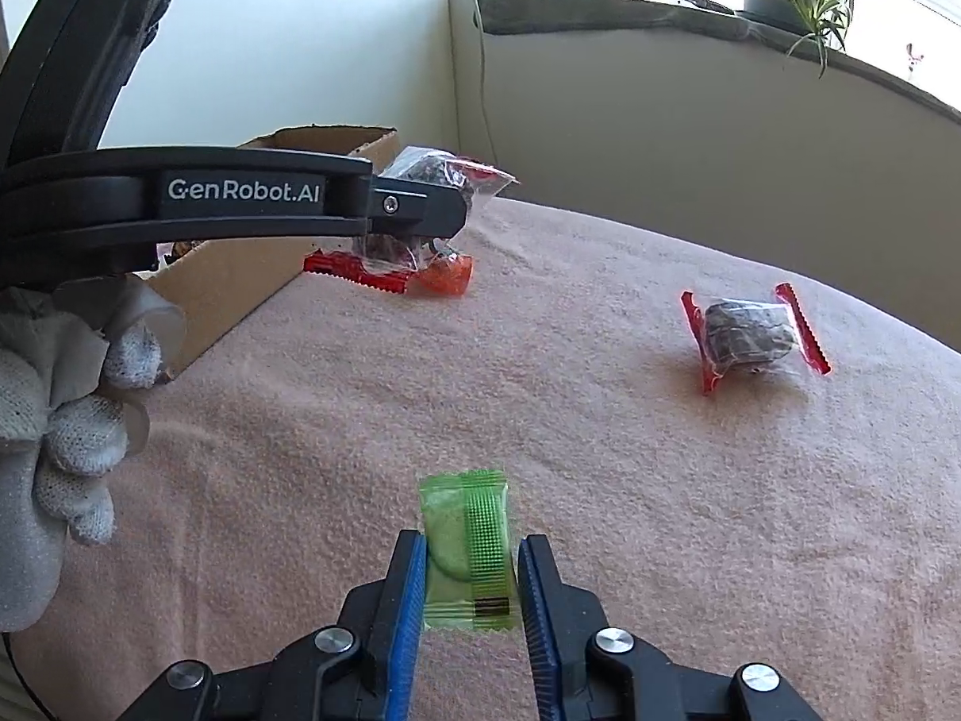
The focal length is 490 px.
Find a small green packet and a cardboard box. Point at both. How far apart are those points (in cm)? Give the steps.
Small green packet: pixel (467, 548), depth ≈ 11.9 cm
Cardboard box: pixel (242, 270), depth ≈ 25.7 cm
Offset across the image ≈ 17.9 cm
Depth offset = 25.7 − 11.9 = 13.8 cm
Distance = √(offset across the image² + depth offset²) = √(17.9² + 13.8²) = 22.6 cm
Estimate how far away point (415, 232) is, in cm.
15.3
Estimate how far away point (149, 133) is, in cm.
32.5
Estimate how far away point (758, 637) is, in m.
0.134
